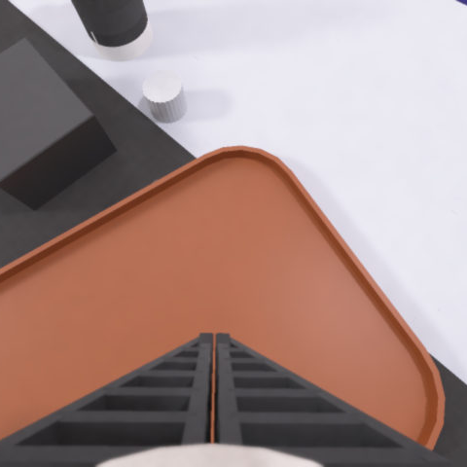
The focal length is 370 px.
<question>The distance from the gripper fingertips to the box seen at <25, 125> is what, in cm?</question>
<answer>19.1 centimetres</answer>
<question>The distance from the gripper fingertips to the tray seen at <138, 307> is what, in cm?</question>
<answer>11.4 centimetres</answer>
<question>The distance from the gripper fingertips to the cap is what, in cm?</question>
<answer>19.1 centimetres</answer>
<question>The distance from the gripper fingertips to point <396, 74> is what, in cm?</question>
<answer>25.6 centimetres</answer>
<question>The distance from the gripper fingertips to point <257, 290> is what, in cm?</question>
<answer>10.5 centimetres</answer>
